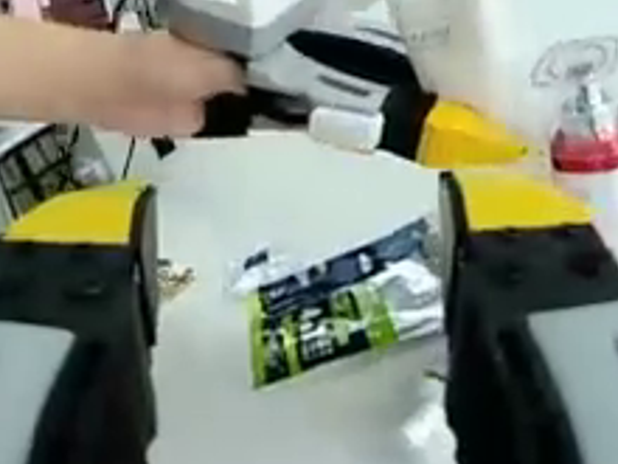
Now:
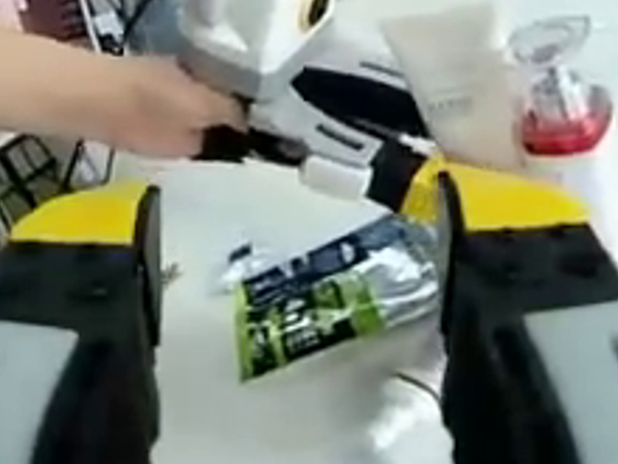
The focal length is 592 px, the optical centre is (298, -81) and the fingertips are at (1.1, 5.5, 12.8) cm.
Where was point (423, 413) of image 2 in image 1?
[434, 423]
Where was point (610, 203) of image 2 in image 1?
out of view
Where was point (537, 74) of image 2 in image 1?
[569, 91]
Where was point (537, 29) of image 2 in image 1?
[572, 48]
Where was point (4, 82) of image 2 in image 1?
out of view
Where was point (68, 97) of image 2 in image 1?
[61, 76]
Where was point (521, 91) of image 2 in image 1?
[551, 108]
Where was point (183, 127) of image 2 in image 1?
[183, 100]
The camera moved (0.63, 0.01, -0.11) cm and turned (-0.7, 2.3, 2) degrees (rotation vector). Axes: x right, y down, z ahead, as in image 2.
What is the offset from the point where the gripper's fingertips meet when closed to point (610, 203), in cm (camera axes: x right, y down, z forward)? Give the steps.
Match in image 1: out of view, so can't triangulate
Estimated depth ≈ 21.5 cm
Right of the camera ≈ 14.0 cm
Down from the camera ≈ 12.7 cm
From the fingertips = (right, down, depth) - fingertips = (14.0, 12.7, 21.5) - (1.1, 5.5, 12.8) = (12.9, 7.2, 8.7) cm
Between the fingers? no
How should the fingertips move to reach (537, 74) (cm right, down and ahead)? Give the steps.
Match in image 1: (569, 91)
Lens distortion: too large to triangulate
Estimated depth ≈ 22.8 cm
Right of the camera ≈ 10.1 cm
Down from the camera ≈ 6.5 cm
From the fingertips = (right, down, depth) - fingertips = (10.1, 6.5, 22.8) - (1.1, 5.5, 12.8) = (9.0, 1.0, 10.0) cm
Between the fingers? no
